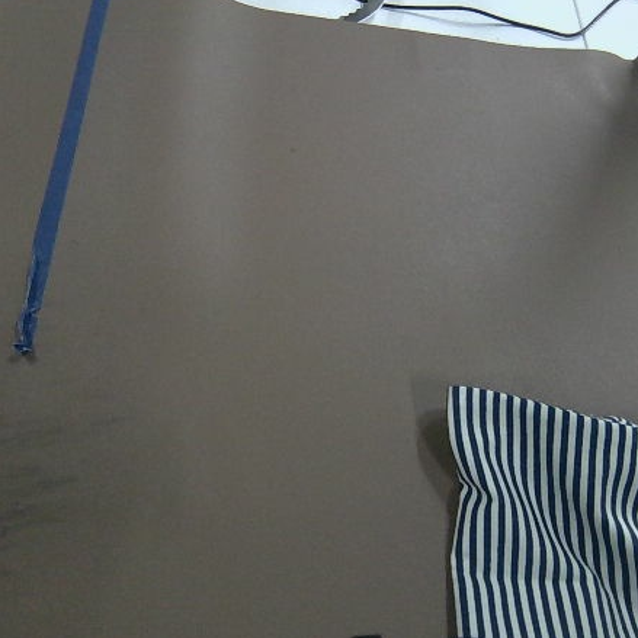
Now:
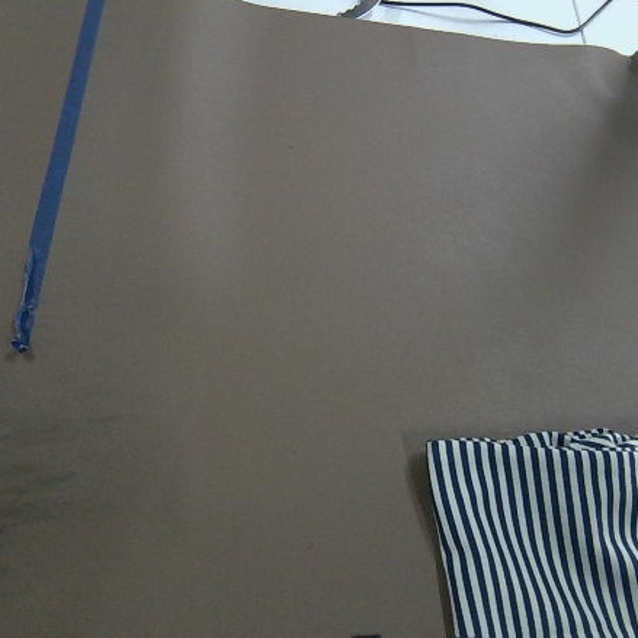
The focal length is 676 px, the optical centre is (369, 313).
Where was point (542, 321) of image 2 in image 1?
[544, 325]
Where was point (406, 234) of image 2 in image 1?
[408, 238]
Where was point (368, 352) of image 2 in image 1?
[370, 355]
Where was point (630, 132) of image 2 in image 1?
[632, 136]
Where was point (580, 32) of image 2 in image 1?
[582, 36]
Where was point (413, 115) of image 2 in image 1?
[415, 119]
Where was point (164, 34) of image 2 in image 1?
[168, 37]
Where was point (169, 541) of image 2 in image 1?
[171, 544]
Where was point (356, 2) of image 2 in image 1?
[358, 5]
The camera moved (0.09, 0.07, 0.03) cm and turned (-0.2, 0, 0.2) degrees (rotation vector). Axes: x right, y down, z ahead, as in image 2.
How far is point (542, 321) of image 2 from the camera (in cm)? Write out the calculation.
In image 1: (544, 325)
Lens distortion: small
Corrected for the turn = (544, 325) rotated by (0.2, 0, -0.2) degrees = (544, 322)
Disparity in x = 544 - 542 = 2 px, too small to triangulate
Depth ≈ 37.0 cm
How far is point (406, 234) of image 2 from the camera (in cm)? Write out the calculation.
In image 1: (408, 238)
Lens distortion: small
Corrected for the turn = (408, 238) rotated by (0.2, 0, -0.2) degrees = (408, 235)
Disparity in x = 408 - 406 = 2 px, too small to triangulate
Depth ≈ 38.0 cm
